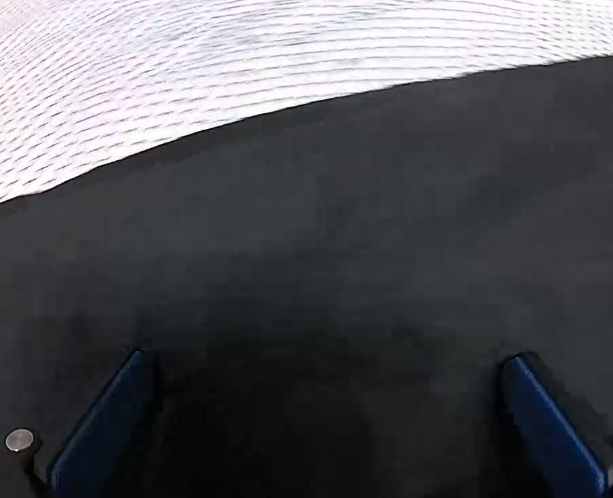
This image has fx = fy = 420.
**Please tell me the depth of point (47, 397) as seen from the camera. [millimeters]**
104 mm

**Which one is farther, camera-wise: point (599, 389) or point (599, 454)?**
point (599, 389)

**Could you check if point (569, 375) is closer to the camera than 60 mm?**
no

**How far into the scene is point (242, 496), counting from the camera? [millimeters]**
91 mm

